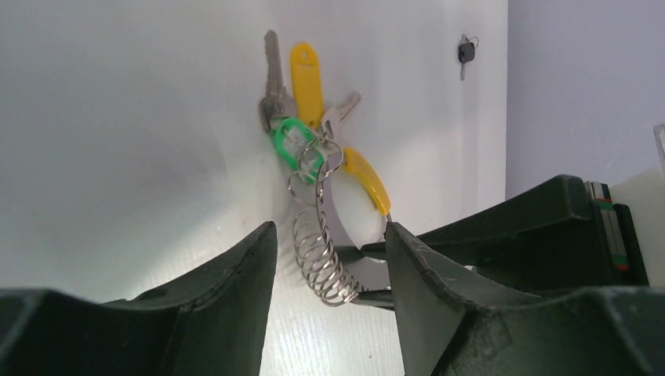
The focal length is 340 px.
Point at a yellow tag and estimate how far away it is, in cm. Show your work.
Location: (306, 74)
Edges: (302, 43), (312, 128)
Span in pixels = √((312 - 302)² + (128 - 43)²) = 86 px
Actual span ≈ 4.8 cm
Depth = focal length · actual span / span in pixels = 340 · 4.8 / 86 = 19.0 cm
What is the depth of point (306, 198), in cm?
20.3
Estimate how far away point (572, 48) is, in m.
0.583
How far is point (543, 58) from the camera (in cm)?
61.1
